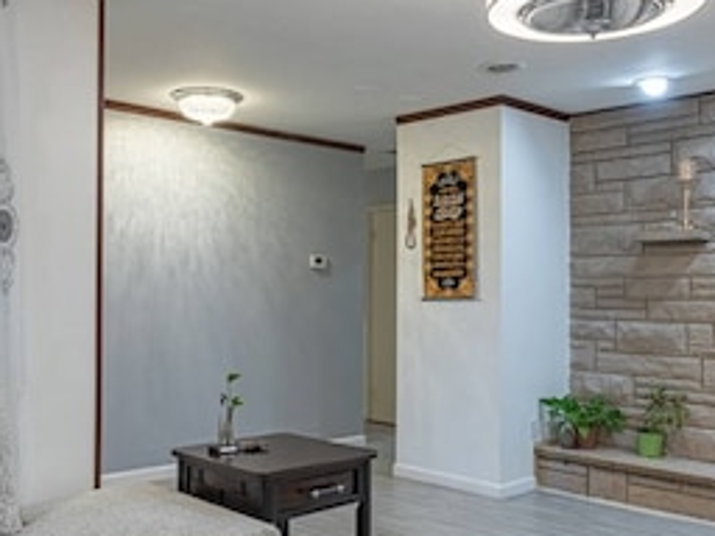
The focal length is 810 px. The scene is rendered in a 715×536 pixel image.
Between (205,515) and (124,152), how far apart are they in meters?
3.17

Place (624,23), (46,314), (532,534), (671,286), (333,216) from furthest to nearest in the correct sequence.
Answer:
(333,216) → (671,286) → (532,534) → (46,314) → (624,23)

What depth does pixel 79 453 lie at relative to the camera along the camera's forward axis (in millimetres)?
3037

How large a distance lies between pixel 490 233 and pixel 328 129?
163cm

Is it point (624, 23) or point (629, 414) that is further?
point (629, 414)

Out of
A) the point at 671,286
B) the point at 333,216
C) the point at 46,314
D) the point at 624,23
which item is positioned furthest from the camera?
the point at 333,216

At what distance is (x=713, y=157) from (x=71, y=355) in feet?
12.3

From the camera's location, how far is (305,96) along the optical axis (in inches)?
191

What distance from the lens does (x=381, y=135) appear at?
611 centimetres

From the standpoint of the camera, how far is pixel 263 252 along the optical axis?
19.5 feet

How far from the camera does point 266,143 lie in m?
5.94

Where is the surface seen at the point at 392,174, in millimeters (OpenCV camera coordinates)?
(313, -856, 7458)

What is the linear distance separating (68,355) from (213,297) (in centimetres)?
263

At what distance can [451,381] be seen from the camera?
16.9 ft

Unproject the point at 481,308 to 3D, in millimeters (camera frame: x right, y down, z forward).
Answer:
(757, 251, 4980)

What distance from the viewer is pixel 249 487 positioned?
2.84 metres

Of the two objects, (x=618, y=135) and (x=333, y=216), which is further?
(x=333, y=216)

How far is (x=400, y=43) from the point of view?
3827 mm

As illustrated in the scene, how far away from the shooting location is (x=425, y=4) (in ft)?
10.9

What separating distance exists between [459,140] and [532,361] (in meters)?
1.46

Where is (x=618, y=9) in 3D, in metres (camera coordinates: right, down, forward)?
(0.72, -0.72, 2.28)

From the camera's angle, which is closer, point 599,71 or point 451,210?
point 599,71

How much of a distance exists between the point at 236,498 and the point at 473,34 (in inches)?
89.6
